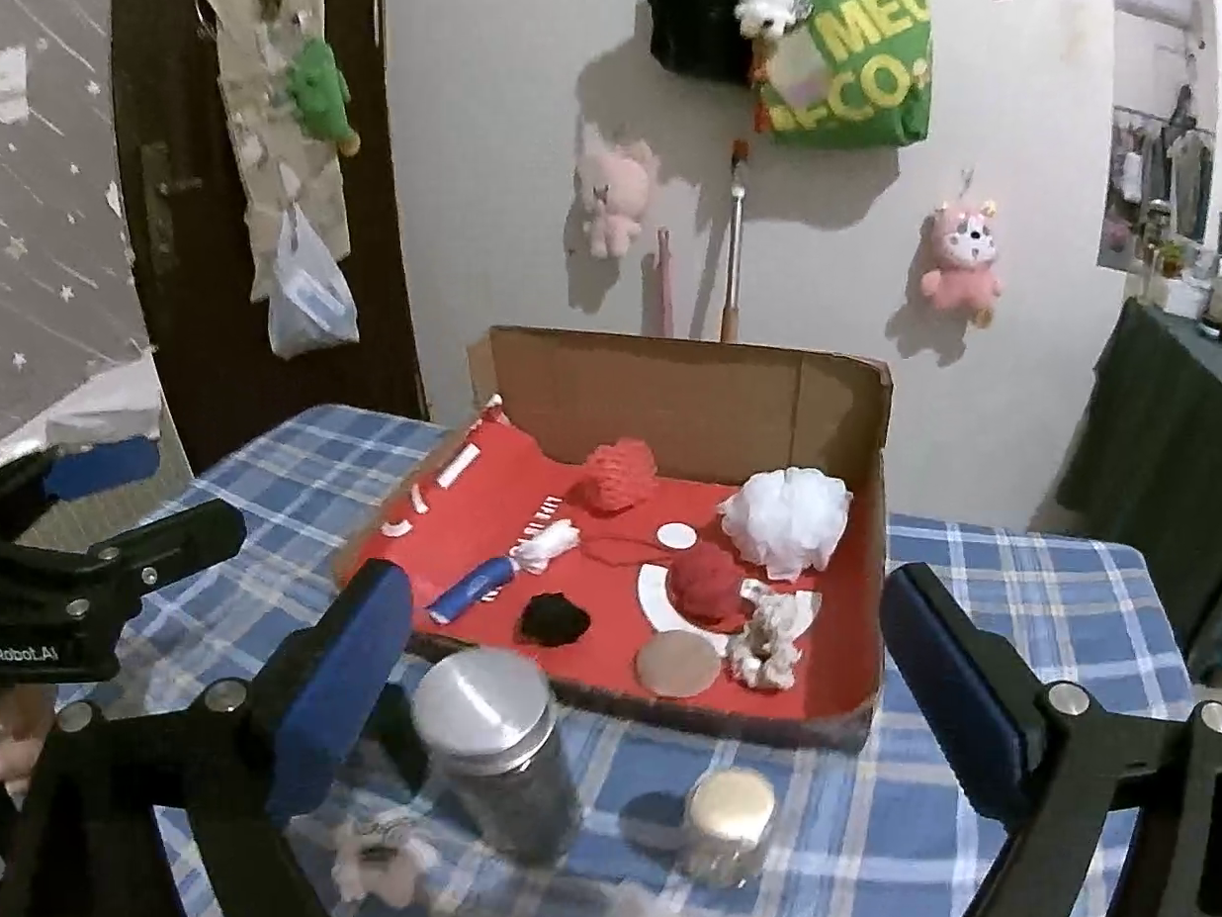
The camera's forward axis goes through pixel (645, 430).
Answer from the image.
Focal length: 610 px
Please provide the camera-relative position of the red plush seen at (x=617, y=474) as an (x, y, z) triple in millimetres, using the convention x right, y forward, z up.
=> (-20, 494, -62)
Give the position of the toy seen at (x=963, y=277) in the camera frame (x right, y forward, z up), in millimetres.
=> (634, 1073, 238)
